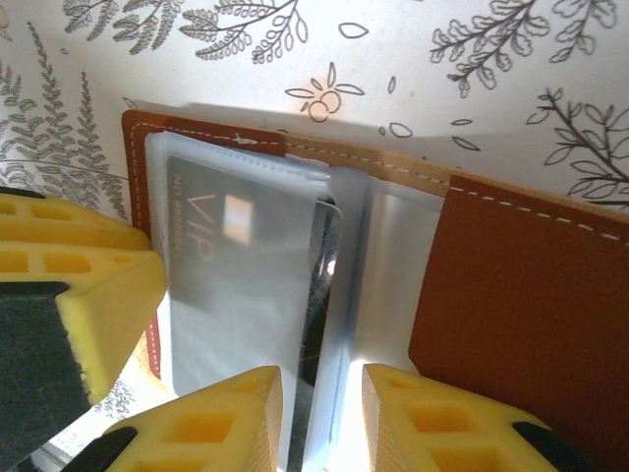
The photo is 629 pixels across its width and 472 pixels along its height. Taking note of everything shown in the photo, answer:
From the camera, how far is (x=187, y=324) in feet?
0.412

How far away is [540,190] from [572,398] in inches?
1.55

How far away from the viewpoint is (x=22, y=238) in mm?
105

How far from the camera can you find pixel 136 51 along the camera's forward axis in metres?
0.111

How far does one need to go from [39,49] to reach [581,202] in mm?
166

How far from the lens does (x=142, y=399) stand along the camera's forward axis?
0.574 feet

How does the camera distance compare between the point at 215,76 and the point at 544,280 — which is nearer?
the point at 544,280

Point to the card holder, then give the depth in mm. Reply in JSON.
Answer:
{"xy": [531, 296], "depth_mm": 71}

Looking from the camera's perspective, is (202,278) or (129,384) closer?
(202,278)

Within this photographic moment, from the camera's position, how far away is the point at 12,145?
0.157 metres

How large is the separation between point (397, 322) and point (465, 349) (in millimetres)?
23

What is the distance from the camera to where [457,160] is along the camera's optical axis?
81 millimetres

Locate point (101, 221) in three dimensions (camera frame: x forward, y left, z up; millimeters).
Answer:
(122, 69, 4)

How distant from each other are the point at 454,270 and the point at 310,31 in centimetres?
6.1

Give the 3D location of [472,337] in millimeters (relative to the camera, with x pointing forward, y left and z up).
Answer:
(78, -32, -21)

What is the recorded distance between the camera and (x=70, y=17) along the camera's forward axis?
11.9 centimetres

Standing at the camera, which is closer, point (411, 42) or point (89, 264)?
point (411, 42)

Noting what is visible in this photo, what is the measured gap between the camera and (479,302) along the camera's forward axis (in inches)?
3.00
